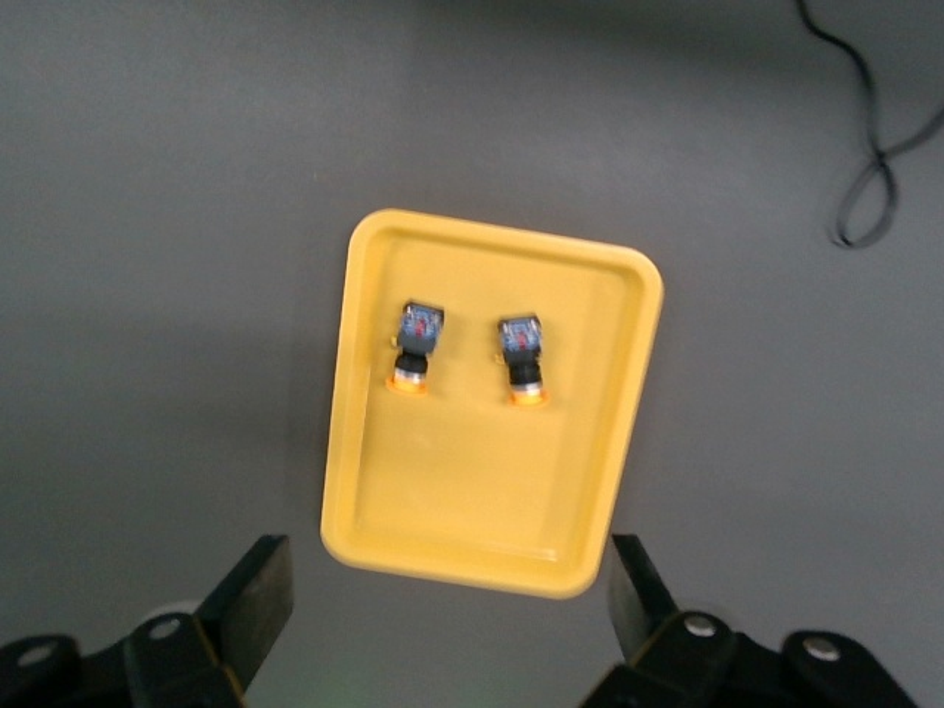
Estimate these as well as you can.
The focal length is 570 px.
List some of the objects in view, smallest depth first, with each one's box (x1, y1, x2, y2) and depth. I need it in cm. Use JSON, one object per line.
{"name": "small toy figure", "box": [388, 301, 444, 395], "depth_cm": 48.6}
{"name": "small toy figure", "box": [499, 314, 547, 406], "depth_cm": 49.0}
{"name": "yellow plastic tray", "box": [322, 209, 662, 597], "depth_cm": 55.6}

